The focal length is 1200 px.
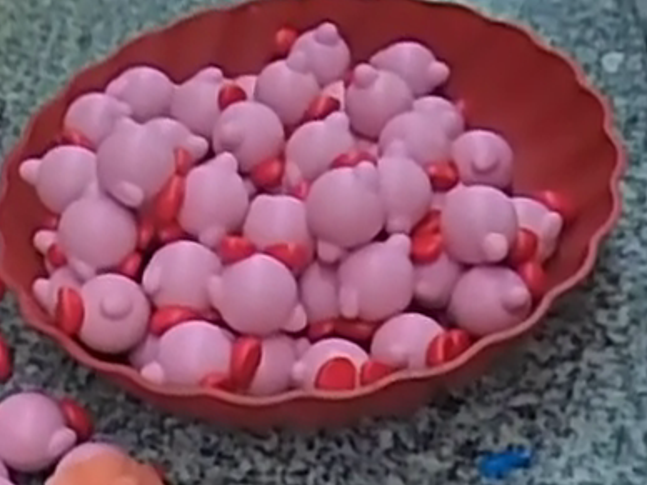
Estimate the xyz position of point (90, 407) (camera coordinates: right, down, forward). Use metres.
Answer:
(-0.092, 0.065, 0.469)

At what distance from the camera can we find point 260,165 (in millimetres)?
499

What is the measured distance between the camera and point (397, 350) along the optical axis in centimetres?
43.1

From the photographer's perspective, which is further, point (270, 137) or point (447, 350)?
point (270, 137)

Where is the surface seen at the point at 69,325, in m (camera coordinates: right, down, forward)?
(-0.093, 0.030, 0.433)

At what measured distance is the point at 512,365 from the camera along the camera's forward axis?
46.2cm

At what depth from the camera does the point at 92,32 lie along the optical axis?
0.692 meters

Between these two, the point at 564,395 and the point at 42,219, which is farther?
the point at 42,219

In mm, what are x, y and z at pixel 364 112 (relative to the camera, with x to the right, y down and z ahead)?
(18, -57, 528)

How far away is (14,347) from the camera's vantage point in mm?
498

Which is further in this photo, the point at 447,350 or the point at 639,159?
the point at 639,159

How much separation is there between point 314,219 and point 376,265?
1.16 inches

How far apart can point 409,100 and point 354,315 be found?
0.421 feet

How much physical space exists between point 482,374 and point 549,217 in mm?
69

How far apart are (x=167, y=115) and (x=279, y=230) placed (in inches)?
3.78

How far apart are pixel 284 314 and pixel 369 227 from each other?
0.046 m

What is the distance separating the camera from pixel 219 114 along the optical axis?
0.524 m

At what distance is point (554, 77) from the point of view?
0.533 metres

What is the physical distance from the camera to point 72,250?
45.4cm

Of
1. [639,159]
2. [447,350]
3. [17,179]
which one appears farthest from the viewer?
[639,159]

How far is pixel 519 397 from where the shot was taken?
45.3 centimetres

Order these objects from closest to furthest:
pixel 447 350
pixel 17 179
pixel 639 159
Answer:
1. pixel 447 350
2. pixel 17 179
3. pixel 639 159

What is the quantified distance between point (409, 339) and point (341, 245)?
0.150 ft
